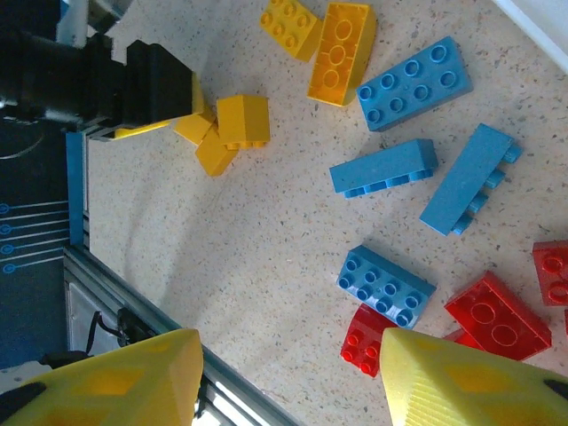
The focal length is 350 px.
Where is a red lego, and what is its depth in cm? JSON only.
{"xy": [506, 328], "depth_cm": 20.0}
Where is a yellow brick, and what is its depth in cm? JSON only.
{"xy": [350, 24], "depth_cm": 22.9}
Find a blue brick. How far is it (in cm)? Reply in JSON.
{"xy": [432, 77], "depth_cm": 20.5}
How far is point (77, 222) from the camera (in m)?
0.641
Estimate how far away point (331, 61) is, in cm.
24.0
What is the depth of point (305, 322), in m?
0.321
